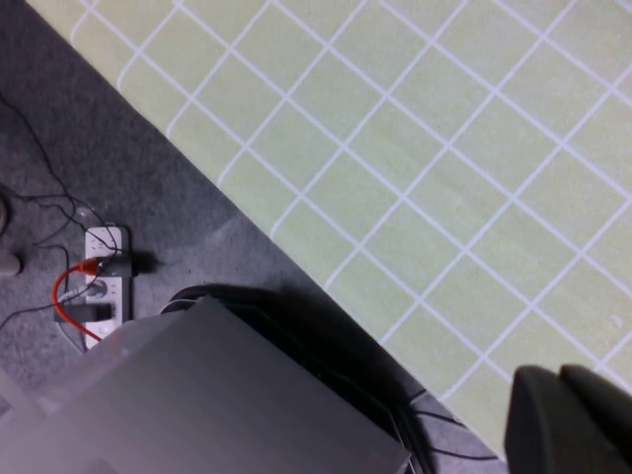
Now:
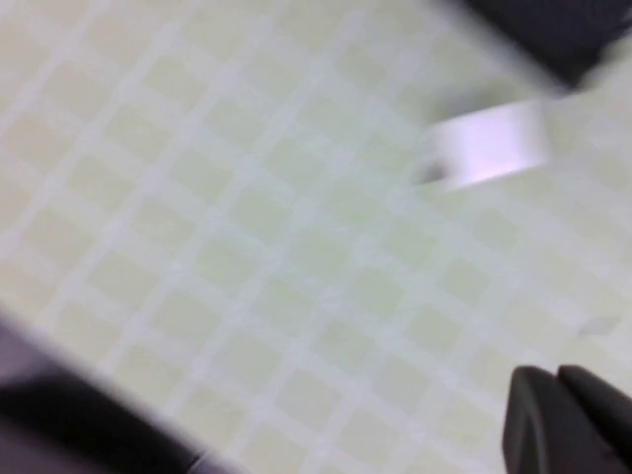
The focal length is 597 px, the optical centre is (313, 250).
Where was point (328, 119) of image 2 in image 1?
out of view
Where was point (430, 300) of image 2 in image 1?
out of view
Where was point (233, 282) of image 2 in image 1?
[536, 268]
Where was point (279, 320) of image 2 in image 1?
[585, 320]
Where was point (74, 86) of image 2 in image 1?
[394, 29]
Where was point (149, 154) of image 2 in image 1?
[463, 111]
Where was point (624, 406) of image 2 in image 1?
on the gripper
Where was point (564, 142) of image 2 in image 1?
out of view
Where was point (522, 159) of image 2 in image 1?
out of view
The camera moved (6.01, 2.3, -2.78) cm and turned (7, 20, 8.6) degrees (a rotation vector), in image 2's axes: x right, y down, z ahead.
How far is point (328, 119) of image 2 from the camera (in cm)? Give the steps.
Match in image 1: out of view, so can't triangulate
Depth ≈ 42.4 cm
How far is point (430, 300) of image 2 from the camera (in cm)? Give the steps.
Match in image 1: out of view, so can't triangulate
Depth ≈ 42.1 cm
